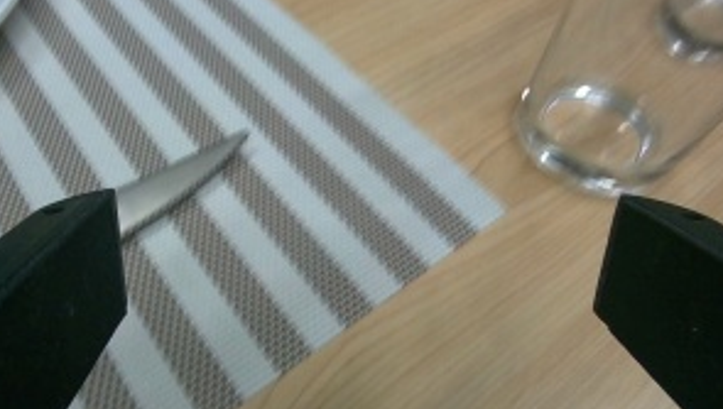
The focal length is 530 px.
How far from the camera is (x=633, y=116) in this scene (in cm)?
16.6

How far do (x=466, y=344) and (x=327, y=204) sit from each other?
0.202 feet

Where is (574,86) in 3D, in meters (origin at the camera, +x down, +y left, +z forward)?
(-0.037, -0.066, 0.173)

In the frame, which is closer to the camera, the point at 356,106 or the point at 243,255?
the point at 243,255

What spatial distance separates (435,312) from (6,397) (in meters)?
0.12

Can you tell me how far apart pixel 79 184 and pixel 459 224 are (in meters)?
0.13

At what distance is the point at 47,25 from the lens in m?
0.21

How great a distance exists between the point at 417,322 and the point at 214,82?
0.12 meters

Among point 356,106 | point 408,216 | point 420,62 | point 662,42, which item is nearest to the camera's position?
point 662,42

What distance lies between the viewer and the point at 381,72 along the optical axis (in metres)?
0.22

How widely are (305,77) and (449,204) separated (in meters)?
0.08

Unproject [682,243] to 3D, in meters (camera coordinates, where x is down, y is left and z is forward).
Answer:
(0.005, -0.044, 0.078)

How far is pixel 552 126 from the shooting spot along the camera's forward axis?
7.31 inches

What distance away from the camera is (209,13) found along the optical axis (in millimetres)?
227

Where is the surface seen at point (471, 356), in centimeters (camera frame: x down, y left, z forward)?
(4.3, -3.1, 15.5)

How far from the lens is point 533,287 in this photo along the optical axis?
0.560ft

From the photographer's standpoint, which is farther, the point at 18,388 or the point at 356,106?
the point at 356,106

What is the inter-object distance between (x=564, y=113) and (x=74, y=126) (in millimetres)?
169

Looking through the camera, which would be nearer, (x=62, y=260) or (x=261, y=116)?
(x=62, y=260)

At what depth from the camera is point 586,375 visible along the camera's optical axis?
6.17 inches

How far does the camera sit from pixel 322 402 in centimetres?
14.1

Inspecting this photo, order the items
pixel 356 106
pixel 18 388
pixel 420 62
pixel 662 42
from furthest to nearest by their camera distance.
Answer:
pixel 420 62
pixel 356 106
pixel 662 42
pixel 18 388

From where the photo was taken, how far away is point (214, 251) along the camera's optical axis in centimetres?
16.1
